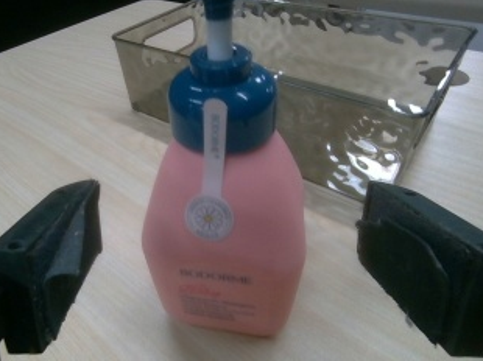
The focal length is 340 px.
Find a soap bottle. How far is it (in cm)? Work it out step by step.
Location: (223, 232)
Endpoints: (167, 149), (298, 170)
Span in the image = √((298 - 167)² + (170 - 149)²) = 133 px
True span ≈ 5.2 cm
Distance from the camera = focal length × true span / span in the image = 340 × 5.2 / 133 = 13.3 cm
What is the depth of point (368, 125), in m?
0.20
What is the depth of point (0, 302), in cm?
6.5
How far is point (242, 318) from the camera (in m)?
0.16
